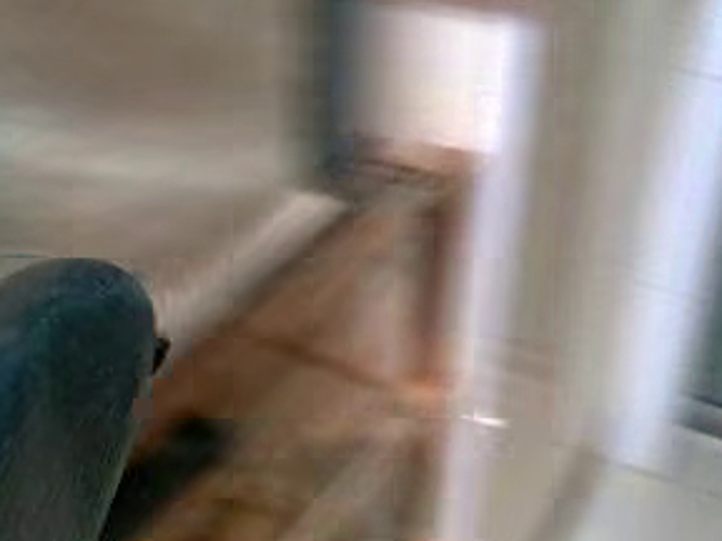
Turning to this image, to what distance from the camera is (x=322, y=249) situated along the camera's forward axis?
0.554m

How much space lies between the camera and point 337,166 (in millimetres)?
554

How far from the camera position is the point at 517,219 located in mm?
734

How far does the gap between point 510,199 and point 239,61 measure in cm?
31.9

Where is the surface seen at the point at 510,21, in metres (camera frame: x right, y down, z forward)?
(0.096, -0.161, 0.637)

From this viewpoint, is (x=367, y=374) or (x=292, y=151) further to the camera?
(x=367, y=374)

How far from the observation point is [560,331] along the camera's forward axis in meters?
0.941

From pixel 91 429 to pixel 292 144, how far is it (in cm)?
41.3

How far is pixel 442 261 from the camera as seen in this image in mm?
723

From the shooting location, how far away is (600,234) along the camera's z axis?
960mm

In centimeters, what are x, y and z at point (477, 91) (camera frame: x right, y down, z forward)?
(7.8, -12.0, 66.9)

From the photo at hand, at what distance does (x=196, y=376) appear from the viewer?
46.1 centimetres

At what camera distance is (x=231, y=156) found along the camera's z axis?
44.6 centimetres

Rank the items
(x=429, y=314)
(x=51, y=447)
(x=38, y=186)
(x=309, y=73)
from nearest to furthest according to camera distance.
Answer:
(x=51, y=447), (x=38, y=186), (x=309, y=73), (x=429, y=314)

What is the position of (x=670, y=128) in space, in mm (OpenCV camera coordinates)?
(348, -160, 1116)

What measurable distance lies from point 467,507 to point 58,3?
0.623 m

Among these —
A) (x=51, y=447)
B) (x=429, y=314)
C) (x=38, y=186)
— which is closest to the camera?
(x=51, y=447)

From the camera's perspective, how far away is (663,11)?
91.3 centimetres

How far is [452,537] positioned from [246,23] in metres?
0.553

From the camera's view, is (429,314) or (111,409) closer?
(111,409)

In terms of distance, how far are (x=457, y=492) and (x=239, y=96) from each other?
48.9 cm

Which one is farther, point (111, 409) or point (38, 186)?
point (38, 186)

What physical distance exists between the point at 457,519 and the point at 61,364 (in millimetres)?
800
